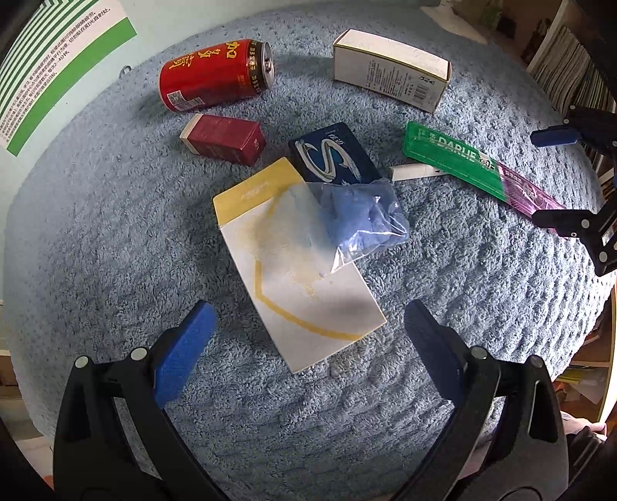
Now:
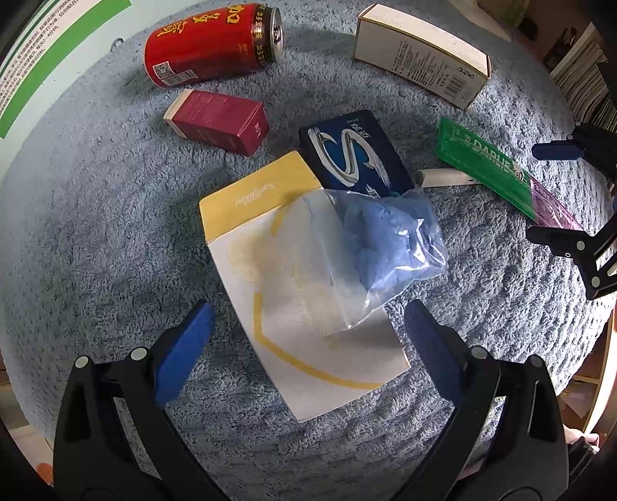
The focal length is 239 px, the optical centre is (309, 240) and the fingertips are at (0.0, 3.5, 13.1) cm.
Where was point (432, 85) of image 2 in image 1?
[401, 95]
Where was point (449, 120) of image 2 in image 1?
[417, 123]
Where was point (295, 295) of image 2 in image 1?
[285, 260]
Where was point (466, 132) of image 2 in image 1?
[431, 132]
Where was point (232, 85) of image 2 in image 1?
[234, 110]
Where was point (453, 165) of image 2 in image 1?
[419, 160]
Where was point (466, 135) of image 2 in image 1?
[431, 134]
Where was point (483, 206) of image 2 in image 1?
[452, 192]
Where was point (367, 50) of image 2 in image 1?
[343, 72]
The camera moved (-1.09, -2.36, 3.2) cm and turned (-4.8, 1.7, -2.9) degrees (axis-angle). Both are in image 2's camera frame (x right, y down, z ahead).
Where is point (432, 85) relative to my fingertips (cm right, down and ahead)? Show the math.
Same point in image 1: (401, 95)
Lens distortion: too large to triangulate
Depth by eye ≈ 15.0 cm
Right of the camera ≈ 10.3 cm
Down from the camera ≈ -13.1 cm
Offset = (right, down, depth) - fingertips = (10.3, -13.1, 15.0) - (0.0, 3.5, 13.1) = (10.3, -16.6, 1.9) cm
Between the fingers? no
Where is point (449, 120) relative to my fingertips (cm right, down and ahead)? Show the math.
Same point in image 1: (417, 123)
Lens distortion: too large to triangulate
Depth by eye ≈ 14.0 cm
Right of the camera ≈ 10.5 cm
Down from the camera ≈ -9.1 cm
Offset = (right, down, depth) - fingertips = (10.5, -9.1, 14.0) - (0.0, 3.5, 13.1) = (10.5, -12.6, 0.9) cm
Between the fingers? no
